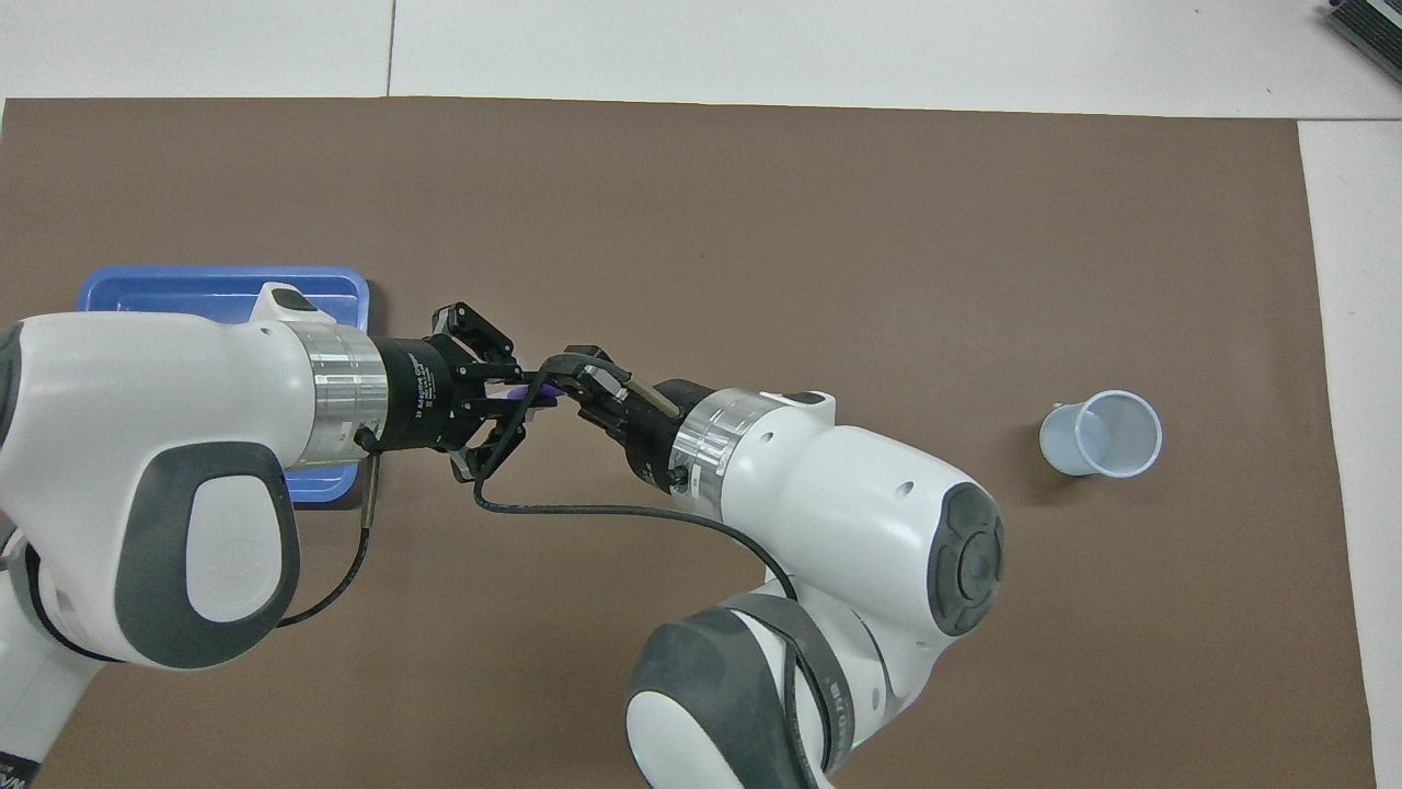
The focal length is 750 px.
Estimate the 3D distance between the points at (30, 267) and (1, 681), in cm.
73.4
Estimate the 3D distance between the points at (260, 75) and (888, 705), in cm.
101.3
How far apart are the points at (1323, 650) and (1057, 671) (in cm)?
30.6
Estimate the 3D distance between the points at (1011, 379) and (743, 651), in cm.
65.4
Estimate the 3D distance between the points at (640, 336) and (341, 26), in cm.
54.9
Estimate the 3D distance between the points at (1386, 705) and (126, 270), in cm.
151.5
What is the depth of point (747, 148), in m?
0.933
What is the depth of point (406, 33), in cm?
94.0
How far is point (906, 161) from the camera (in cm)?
92.8
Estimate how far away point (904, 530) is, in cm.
34.3
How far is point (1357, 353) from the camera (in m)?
0.896
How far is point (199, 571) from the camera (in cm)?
35.3
